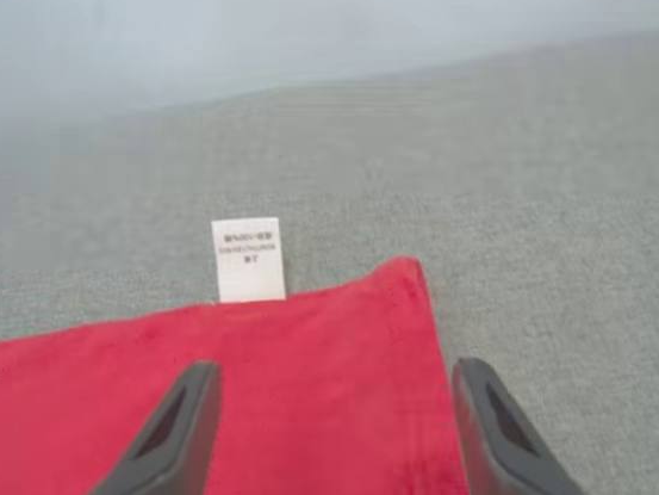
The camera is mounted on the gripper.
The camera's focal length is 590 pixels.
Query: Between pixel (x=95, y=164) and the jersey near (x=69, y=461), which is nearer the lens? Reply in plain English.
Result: For the jersey near (x=69, y=461) versus pixel (x=95, y=164), closer to the camera is the jersey near (x=69, y=461).
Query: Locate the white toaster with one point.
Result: No white toaster in view, so I can't say.
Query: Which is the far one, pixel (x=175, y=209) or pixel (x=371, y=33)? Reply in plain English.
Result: Looking at pixel (x=175, y=209) and pixel (x=371, y=33), the one further back is pixel (x=371, y=33).
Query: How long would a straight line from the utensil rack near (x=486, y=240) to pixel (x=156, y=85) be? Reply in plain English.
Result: There isn't a utensil rack in this view.
